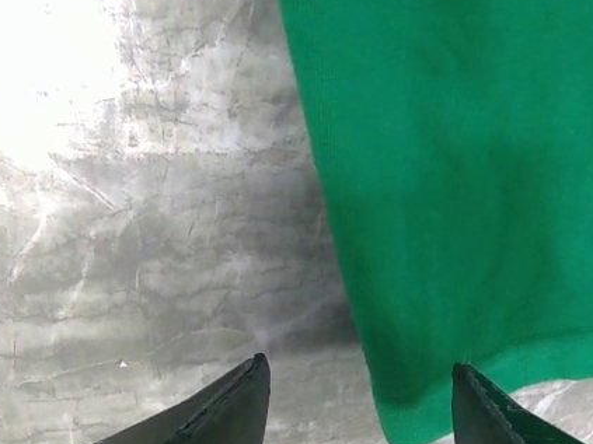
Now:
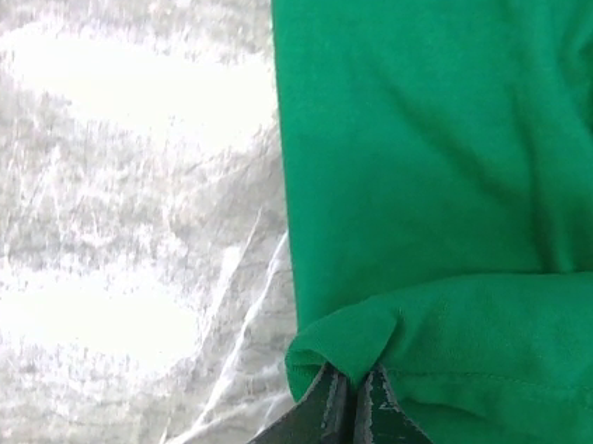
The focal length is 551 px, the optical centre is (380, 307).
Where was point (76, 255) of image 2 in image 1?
out of view
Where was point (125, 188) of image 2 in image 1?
out of view
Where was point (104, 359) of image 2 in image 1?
out of view
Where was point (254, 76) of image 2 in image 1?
out of view
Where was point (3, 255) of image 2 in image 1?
out of view
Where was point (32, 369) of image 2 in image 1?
out of view
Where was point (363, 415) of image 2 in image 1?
on the gripper
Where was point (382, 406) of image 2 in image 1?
on the gripper
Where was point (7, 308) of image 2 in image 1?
out of view
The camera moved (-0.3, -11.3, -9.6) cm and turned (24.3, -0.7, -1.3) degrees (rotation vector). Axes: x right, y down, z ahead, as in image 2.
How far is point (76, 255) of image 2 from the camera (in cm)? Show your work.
Same point in image 1: out of view, so can't triangulate
Estimated depth ≈ 17.0 cm
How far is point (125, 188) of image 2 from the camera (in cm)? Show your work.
Same point in image 1: out of view, so can't triangulate
Estimated depth ≈ 16.8 cm
